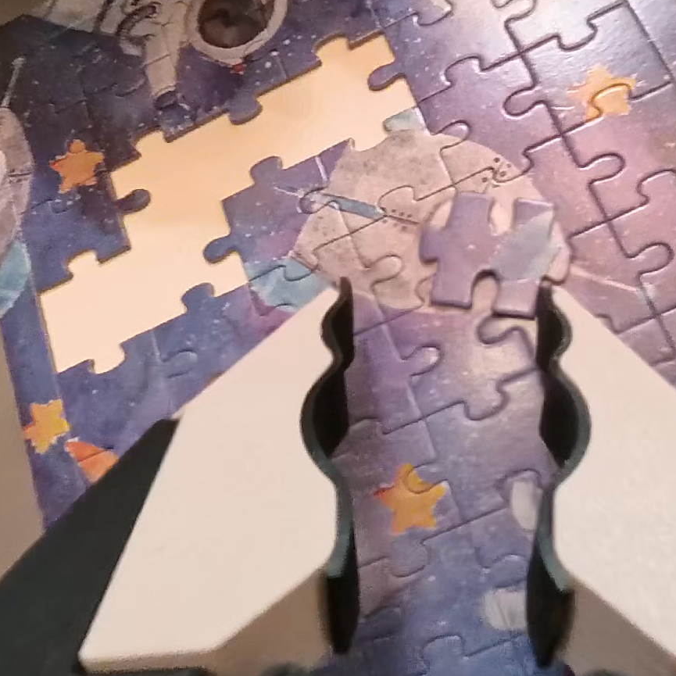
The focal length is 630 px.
The distance from the camera to the puzzle at pixel x=632, y=164 is 149 millimeters.
Seen from the camera, the surface at x=658, y=412 lies at a depth of 87 millimeters.
Taking depth into account, the puzzle at pixel x=632, y=164 and the surface at x=337, y=622 are 131 millimeters apart.
The distance between the lens and the surface at x=152, y=166 is 203 millimeters.
From the surface at x=152, y=166 to the surface at x=281, y=497 it is 148 millimeters.
The real-world distance between the surface at x=389, y=344 and the surface at x=312, y=173 is approximately 55 millimeters.
Ranking the surface at x=337, y=622 and the surface at x=389, y=344 by depth, the farther comes out as the surface at x=389, y=344.
Taking the surface at x=281, y=497 as the reference, the surface at x=312, y=173 is farther away by 99 millimeters.
